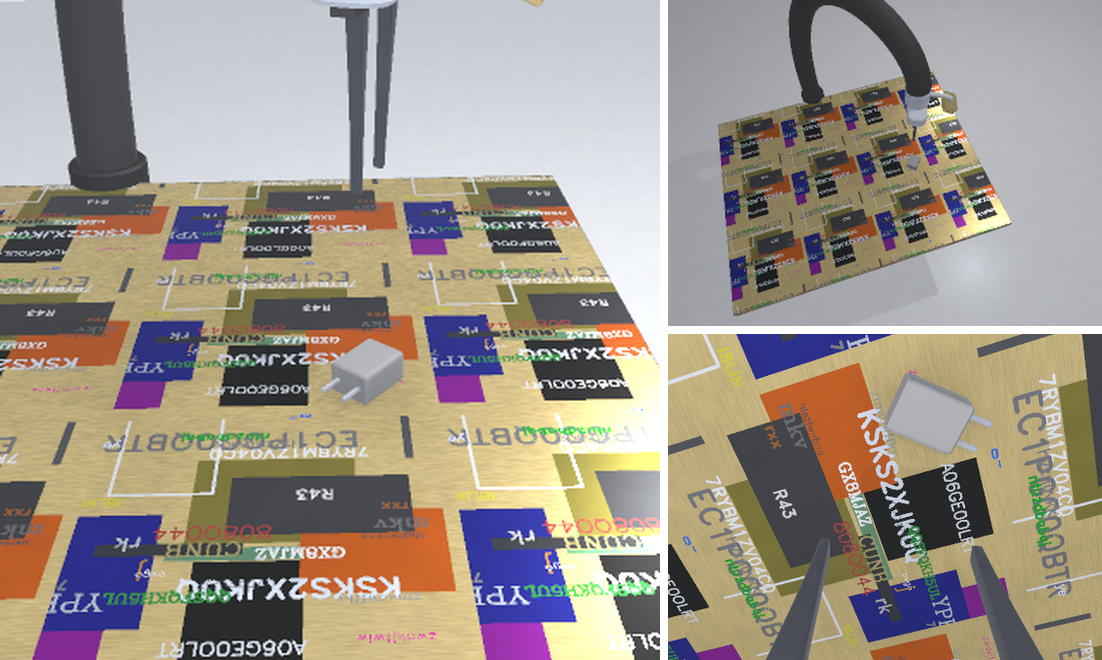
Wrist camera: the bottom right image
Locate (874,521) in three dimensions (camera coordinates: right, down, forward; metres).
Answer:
(-0.008, 0.018, 0.333)

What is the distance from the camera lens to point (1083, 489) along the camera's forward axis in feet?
1.064

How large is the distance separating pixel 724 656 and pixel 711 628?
0.034 metres

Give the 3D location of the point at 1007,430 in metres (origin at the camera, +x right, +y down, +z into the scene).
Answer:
(0.084, -0.046, 0.302)

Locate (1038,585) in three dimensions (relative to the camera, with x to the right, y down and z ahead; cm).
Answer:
(12.5, 7.2, 36.4)

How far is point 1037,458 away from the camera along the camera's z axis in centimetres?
31.2

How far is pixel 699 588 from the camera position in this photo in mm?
358

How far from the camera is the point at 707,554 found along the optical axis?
343 mm

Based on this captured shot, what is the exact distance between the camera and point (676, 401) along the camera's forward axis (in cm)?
28.6

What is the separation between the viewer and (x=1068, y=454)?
311 mm

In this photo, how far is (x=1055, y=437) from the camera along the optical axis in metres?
0.305

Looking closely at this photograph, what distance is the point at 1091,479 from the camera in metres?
0.321

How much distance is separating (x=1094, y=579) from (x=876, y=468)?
0.203 m

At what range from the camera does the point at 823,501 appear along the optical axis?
32.4 cm
